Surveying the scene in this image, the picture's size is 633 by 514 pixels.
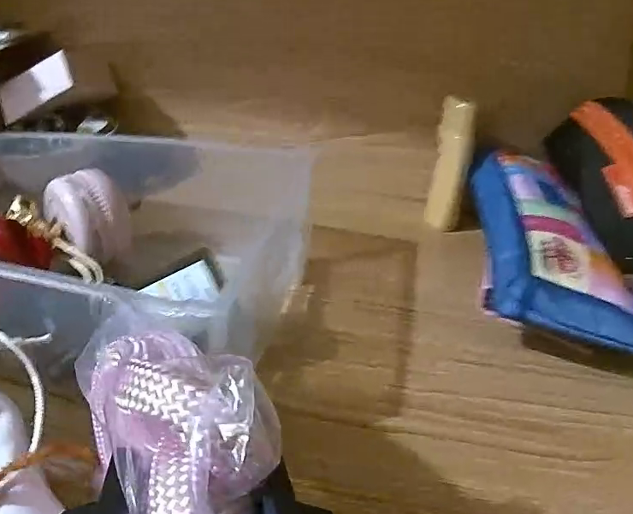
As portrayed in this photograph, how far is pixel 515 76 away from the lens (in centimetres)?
38.3

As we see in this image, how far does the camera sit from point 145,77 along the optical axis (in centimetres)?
41.9

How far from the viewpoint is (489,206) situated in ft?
1.090

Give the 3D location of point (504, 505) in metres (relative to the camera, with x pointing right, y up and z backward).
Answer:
(0.087, -0.101, -0.202)

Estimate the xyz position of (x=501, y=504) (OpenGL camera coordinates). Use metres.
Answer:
(0.085, -0.101, -0.202)

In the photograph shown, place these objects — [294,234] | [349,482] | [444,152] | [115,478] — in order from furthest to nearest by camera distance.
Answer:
1. [444,152]
2. [294,234]
3. [349,482]
4. [115,478]

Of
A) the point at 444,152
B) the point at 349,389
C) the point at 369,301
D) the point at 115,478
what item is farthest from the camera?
the point at 444,152

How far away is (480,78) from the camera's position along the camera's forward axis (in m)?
0.389

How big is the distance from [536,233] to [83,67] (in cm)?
34.3

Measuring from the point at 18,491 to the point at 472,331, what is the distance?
25.2 cm

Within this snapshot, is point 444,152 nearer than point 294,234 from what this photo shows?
No

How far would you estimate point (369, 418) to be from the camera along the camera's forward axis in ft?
0.779

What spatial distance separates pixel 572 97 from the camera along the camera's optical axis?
38.1cm

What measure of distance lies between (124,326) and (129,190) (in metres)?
0.181

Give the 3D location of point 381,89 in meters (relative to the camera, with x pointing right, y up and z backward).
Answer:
(0.055, 0.132, -0.406)

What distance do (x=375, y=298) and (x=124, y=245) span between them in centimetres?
15.3

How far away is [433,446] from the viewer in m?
0.226

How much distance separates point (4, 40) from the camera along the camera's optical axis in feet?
1.123

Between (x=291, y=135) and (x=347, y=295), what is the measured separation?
171 mm

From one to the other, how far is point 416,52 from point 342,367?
256 millimetres

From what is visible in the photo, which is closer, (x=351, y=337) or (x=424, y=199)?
(x=351, y=337)

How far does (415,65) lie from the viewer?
15.44 inches
